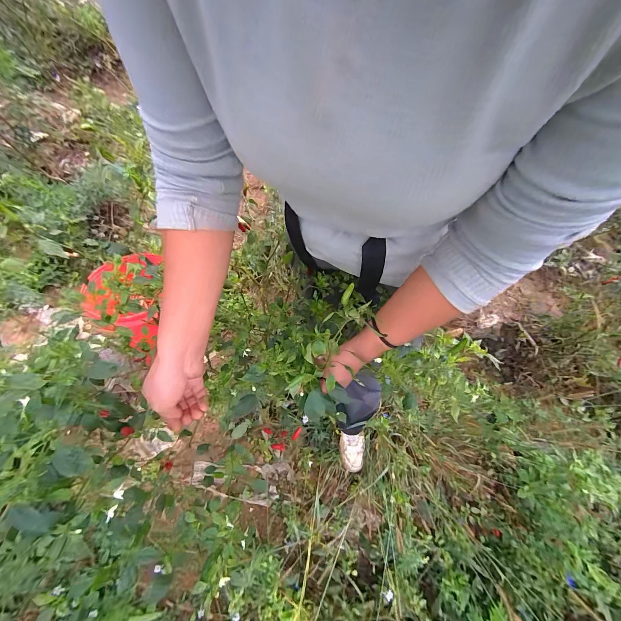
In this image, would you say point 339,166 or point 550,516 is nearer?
point 339,166

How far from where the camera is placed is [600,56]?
0.120 meters

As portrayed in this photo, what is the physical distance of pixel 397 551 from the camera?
791 millimetres

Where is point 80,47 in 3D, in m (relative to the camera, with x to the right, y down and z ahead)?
(-1.480, -1.692, 1.766)

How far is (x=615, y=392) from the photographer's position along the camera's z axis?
1.126m

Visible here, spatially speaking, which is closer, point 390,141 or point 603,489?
point 390,141

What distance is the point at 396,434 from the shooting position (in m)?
0.946

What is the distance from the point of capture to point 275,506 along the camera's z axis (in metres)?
0.960

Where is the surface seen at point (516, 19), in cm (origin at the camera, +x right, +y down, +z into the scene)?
(8.6, -12.2, 11.5)

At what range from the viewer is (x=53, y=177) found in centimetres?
131.7

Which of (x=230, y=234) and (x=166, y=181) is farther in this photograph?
(x=230, y=234)

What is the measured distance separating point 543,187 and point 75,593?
608mm

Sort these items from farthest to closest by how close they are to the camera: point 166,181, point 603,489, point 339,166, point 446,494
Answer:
point 446,494, point 603,489, point 166,181, point 339,166

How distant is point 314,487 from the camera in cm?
96.0

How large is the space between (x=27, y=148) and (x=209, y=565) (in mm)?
1837

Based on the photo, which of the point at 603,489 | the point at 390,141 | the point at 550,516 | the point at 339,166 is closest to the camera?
the point at 390,141

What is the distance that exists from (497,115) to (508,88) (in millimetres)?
13

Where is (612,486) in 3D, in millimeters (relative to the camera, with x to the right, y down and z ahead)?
(758, 442, 688)

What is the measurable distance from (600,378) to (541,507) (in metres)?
0.749

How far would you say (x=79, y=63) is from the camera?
1760mm

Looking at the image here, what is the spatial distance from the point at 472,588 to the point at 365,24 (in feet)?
4.357

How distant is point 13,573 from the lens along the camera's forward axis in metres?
0.300

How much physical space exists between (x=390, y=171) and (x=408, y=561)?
1.013 m
